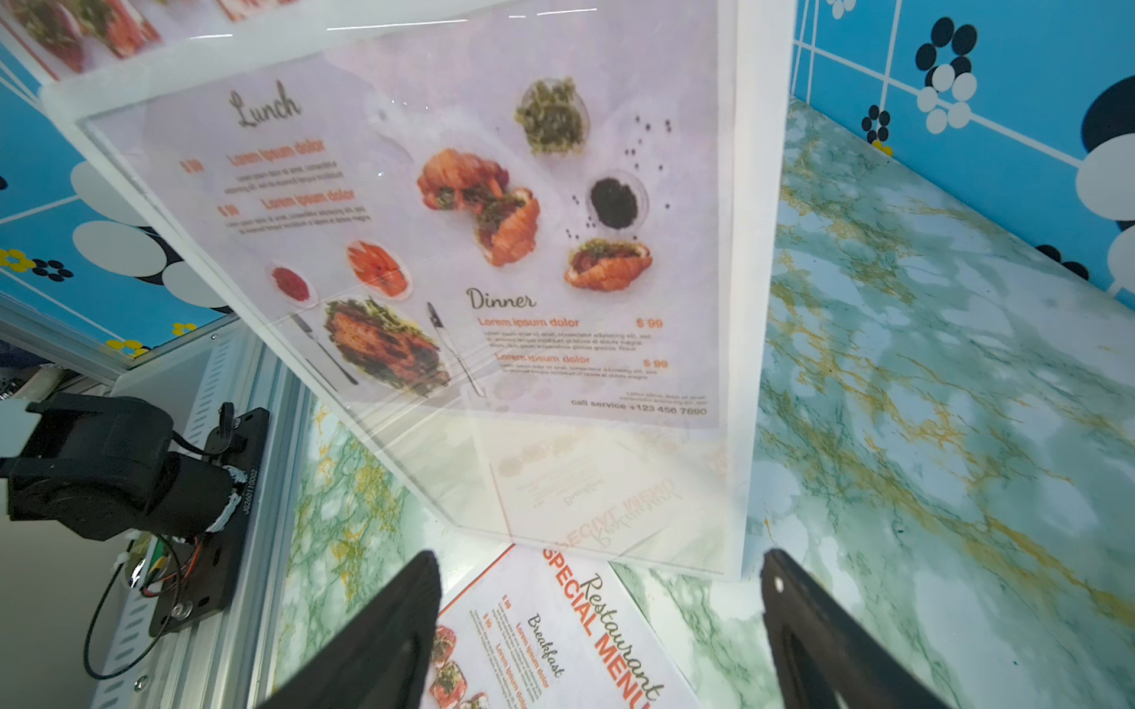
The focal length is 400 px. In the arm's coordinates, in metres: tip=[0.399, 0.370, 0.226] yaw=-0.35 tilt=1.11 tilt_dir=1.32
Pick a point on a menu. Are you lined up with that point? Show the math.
Menu: pixel (545, 638)
Where the gripper would land if lowered straight down: (653, 629)
Gap right in the picture: about -0.074 m
Gap up in the picture: about -0.005 m
Picture right, in the arm's axes = (cos(yaw), sin(yaw)) = (cos(-0.35), sin(-0.35)) = (0.939, -0.343)
Picture up, in the arm's axes = (-sin(yaw), cos(yaw)) = (0.343, 0.939)
Move = gap right * picture right + gap up * picture up = -0.074 * (0.939, -0.343) + (-0.005) * (0.343, 0.939) = (-0.071, 0.021) m
New position = tip + move = (0.399, 0.370) + (-0.071, 0.021) = (0.328, 0.391) m
Distance to move = sqrt((-0.071)^2 + 0.021^2) = 0.074 m
Lined up (within 0.02 m)? 0.074 >= 0.02, so no
